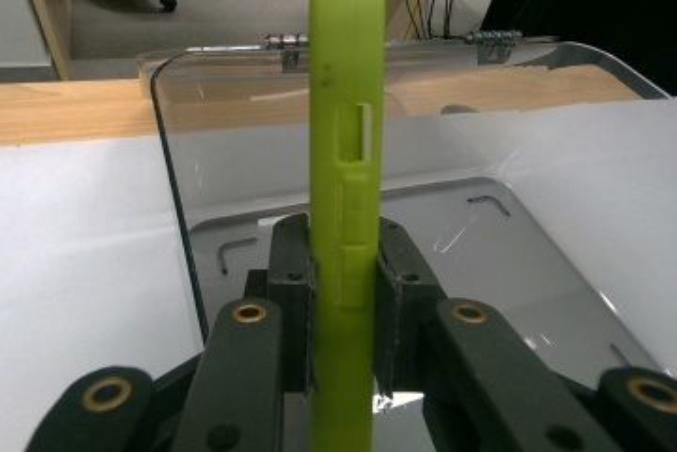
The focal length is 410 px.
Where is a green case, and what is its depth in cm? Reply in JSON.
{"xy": [345, 189], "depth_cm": 8.7}
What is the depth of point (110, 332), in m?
0.18
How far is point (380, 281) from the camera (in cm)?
8.6
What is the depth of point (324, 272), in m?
0.09
